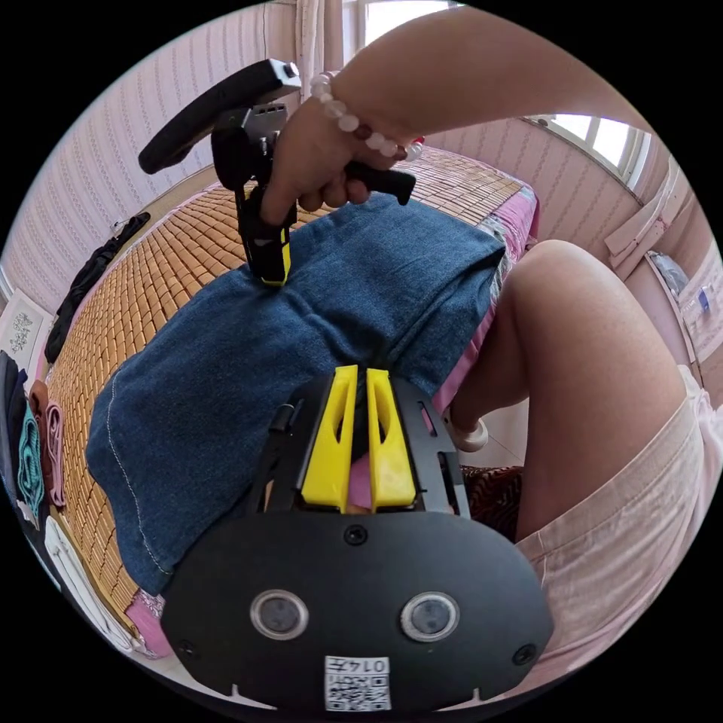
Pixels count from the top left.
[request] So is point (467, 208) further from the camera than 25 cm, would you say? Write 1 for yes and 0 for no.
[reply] 1
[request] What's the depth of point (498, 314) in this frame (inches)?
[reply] Approximately 11 in.
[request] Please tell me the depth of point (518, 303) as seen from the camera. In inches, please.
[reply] Approximately 10 in.
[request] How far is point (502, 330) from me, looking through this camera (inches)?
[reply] Close to 11 in.
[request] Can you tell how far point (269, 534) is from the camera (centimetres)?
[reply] 4 cm or so.
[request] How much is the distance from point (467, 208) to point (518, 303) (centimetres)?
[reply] Just about 31 cm.
